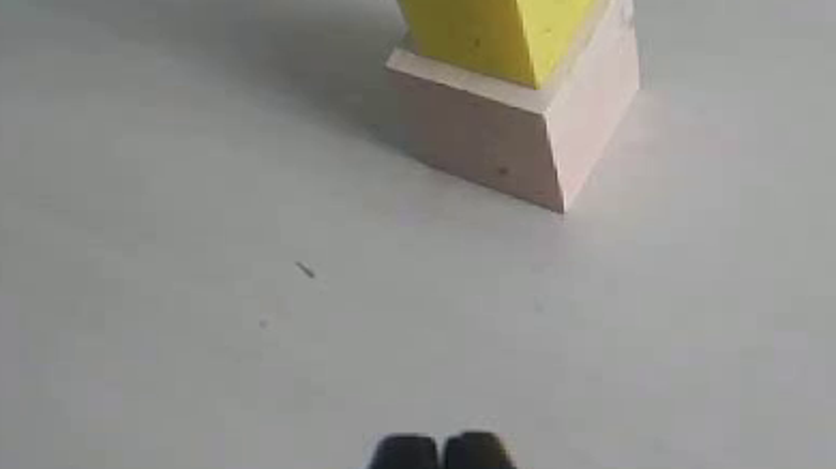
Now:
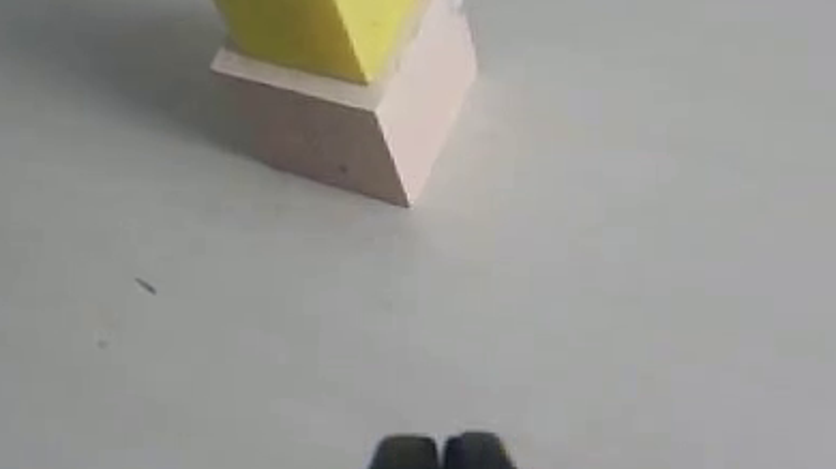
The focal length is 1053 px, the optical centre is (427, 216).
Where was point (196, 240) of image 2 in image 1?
[356, 232]
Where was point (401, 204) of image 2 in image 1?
[557, 210]
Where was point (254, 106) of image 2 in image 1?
[423, 104]
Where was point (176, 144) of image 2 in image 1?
[342, 140]
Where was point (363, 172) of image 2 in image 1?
[523, 175]
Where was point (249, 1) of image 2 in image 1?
[433, 1]
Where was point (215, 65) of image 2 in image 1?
[390, 63]
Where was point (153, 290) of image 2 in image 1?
[313, 275]
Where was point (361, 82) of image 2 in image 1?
[531, 85]
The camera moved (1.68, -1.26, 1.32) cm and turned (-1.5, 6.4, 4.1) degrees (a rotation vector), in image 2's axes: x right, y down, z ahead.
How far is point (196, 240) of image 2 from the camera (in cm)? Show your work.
Same point in image 1: (356, 232)
Lens distortion: small
Without the rotation = (356, 232) rotated by (1.5, -6.4, -4.1) degrees = (237, 214)
Parallax in x = 237 - 196 = 41 px
Pixels from centre = 237 - 427 = -190 px
Depth = (focal length · move right - pixels from centre · move ahead) / parallax = (1053 · 1.68 - (-190) · 1.32) / 41 = (1769.04 - (-250.8)) / 41 = 2019.84 / 41 = 49.3 cm
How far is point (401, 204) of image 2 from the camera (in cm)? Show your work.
Same point in image 1: (557, 210)
Lens distortion: small
Without the rotation = (557, 210) rotated by (1.5, -6.4, -4.1) degrees = (437, 178)
Parallax in x = 437 - 401 = 36 px
Pixels from centre = 437 - 427 = 10 px
Depth = (focal length · move right - pixels from centre · move ahead) / parallax = (1053 · 1.68 - 10 · 1.32) / 36 = (1769.04 - 13.2) / 36 = 1755.84 / 36 = 48.8 cm
